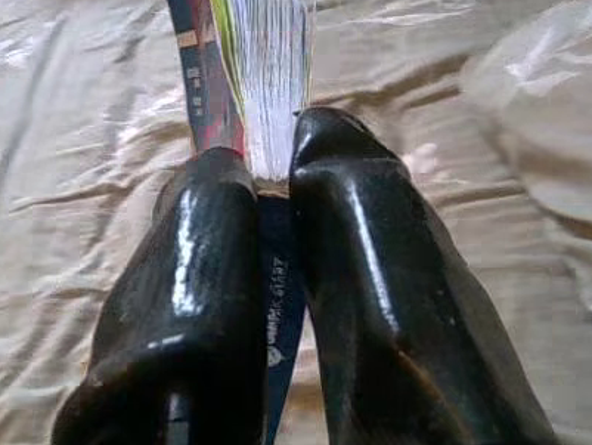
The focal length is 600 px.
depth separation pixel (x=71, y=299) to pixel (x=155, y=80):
18.8 cm
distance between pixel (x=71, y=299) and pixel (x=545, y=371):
38.8 cm
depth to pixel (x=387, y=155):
8.3 cm
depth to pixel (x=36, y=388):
46.2 cm
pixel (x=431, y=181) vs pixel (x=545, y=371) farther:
pixel (x=431, y=181)
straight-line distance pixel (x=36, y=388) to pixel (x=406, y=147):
38.6 cm
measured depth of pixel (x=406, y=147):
55.7 cm
